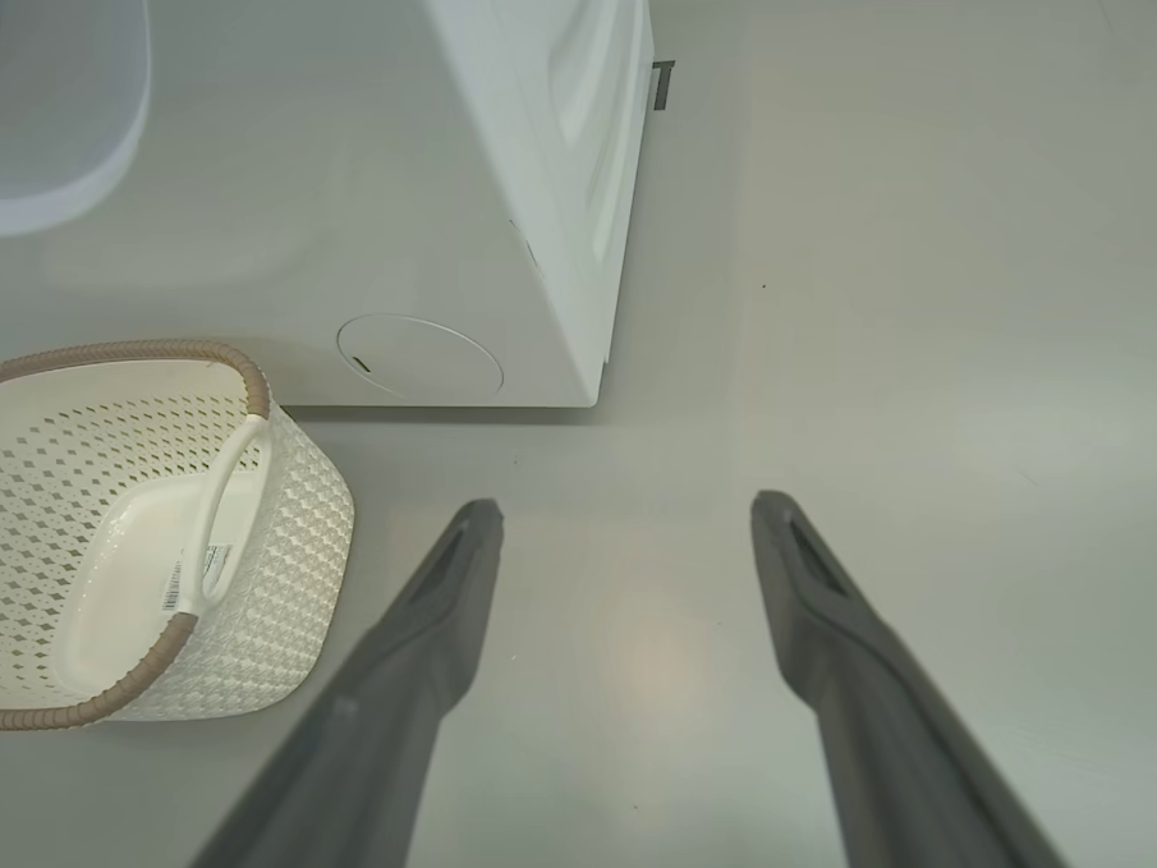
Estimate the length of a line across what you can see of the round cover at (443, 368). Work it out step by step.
Real span ≈ 10.5 cm
Opposite edges: (337, 336), (502, 386)
Span in pixels = √((502 − 337)² + (386 − 336)²) = 172 px
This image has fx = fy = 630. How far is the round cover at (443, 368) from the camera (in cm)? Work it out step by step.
Depth = focal length × real span ÷ span in pixels = 630 × 10.5 ÷ 172 = 38.5 cm
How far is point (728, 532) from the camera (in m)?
0.40
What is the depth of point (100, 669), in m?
0.44
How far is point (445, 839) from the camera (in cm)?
34.8
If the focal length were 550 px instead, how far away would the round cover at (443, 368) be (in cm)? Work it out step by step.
Depth = focal length × real span ÷ span in pixels = 550 × 10.5 ÷ 172 = 33.6 cm
